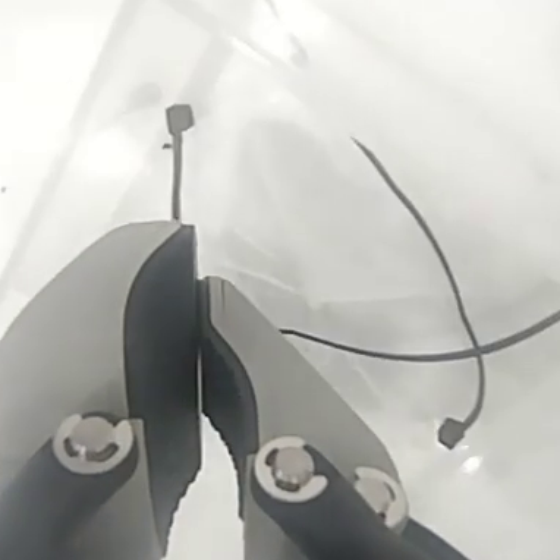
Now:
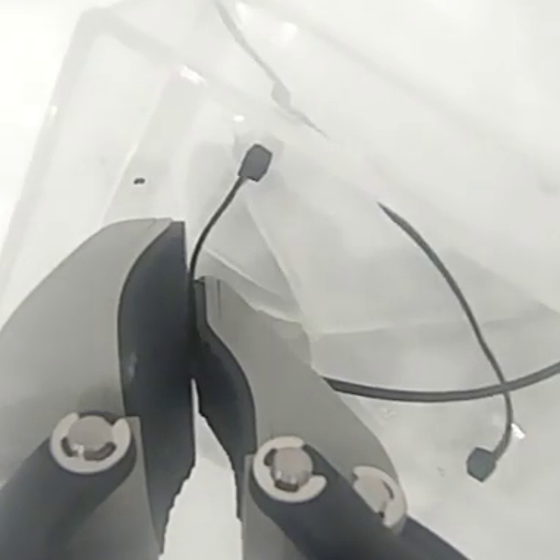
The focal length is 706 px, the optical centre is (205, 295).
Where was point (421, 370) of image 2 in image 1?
[403, 335]
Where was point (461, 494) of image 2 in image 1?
[443, 459]
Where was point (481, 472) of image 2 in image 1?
[451, 440]
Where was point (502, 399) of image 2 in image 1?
[475, 363]
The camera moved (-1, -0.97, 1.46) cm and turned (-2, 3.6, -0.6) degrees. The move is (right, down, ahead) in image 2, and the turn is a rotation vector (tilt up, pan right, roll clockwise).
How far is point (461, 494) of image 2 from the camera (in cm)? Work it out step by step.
Same point in image 1: (443, 459)
Lens distortion: small
Corrected for the turn = (443, 459) rotated by (2, -3.6, 0.6) degrees = (391, 433)
Disparity in x = 391 - 461 = -70 px
Pixels from centre = 391 - 205 = 186 px
Depth = (focal length * move right - pixels from centre * move ahead) / disparity = (706 * (-1) - 186 * 1.46) / (-70) = (-706 - 271.56) / (-70) = -977.56 / (-70) = 14.0 cm
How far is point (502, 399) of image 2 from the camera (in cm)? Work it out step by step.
Same point in image 1: (475, 363)
Lens distortion: small
Corrected for the turn = (475, 363) rotated by (2, -3.6, 0.6) degrees = (424, 340)
Disparity in x = 424 - 502 = -78 px
Pixels from centre = 424 - 205 = 219 px
Depth = (focal length * move right - pixels from centre * move ahead) / disparity = (706 * (-1) - 219 * 1.46) / (-78) = (-706 - 319.74) / (-78) = -1025.74 / (-78) = 13.2 cm
